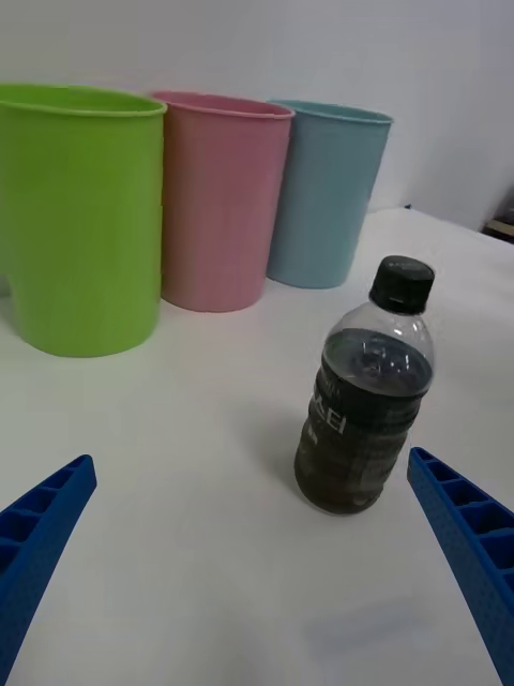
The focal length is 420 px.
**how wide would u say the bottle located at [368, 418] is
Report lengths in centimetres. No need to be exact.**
6 centimeters

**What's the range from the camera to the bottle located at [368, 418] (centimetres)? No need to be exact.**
25 centimeters

